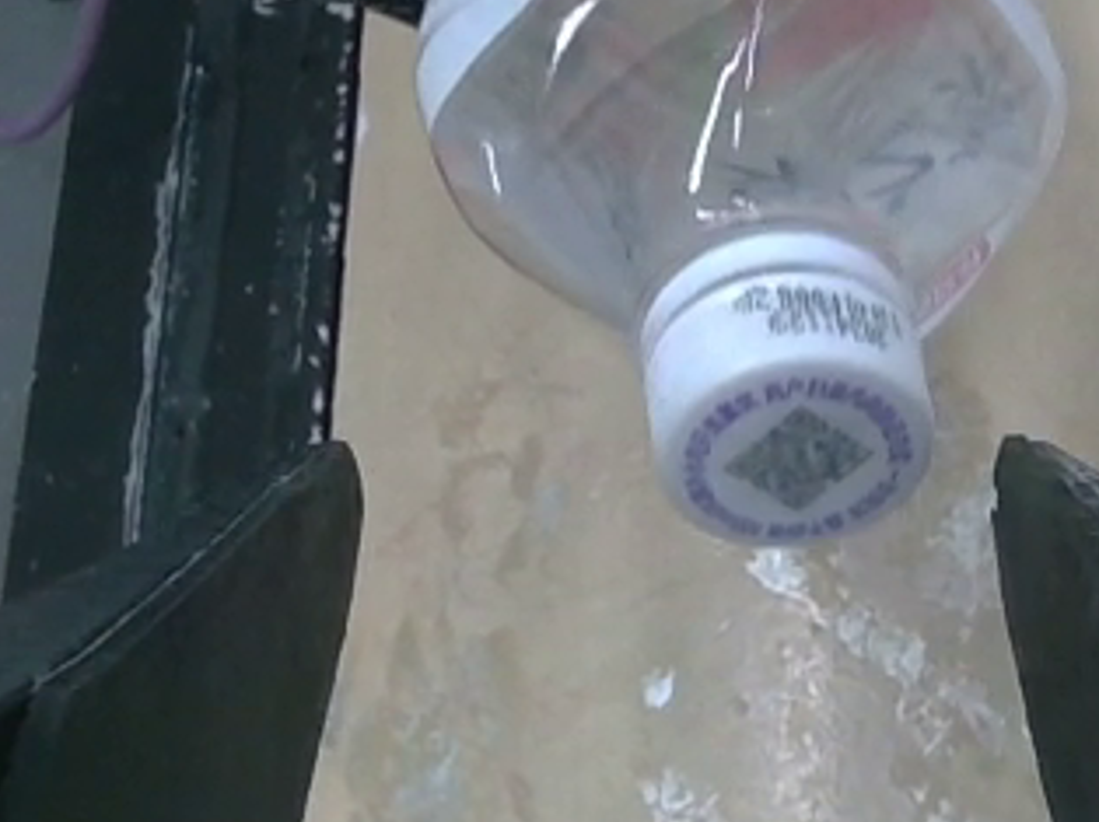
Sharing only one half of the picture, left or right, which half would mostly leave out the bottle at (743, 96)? left
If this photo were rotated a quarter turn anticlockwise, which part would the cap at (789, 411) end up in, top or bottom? top
